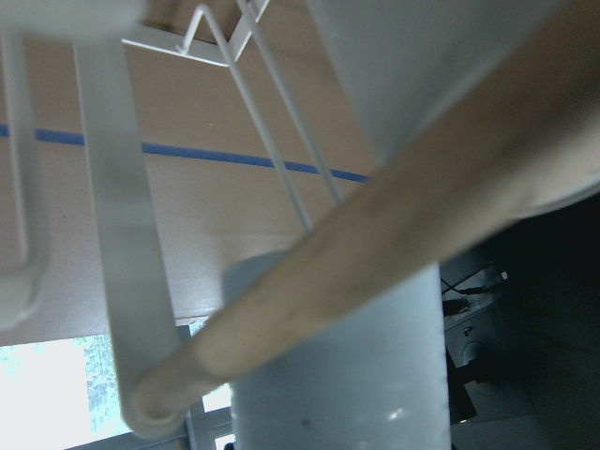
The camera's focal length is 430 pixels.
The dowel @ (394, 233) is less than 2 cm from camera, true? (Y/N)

N.

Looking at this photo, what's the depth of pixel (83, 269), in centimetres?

Close to 40.8 cm.

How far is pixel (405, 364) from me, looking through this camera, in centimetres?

10.5 cm from the camera.

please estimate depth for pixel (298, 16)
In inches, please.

Estimated at 8.9 in.

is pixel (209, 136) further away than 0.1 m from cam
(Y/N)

Y.

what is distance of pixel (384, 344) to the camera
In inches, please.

Roughly 4.1 in from the viewpoint.

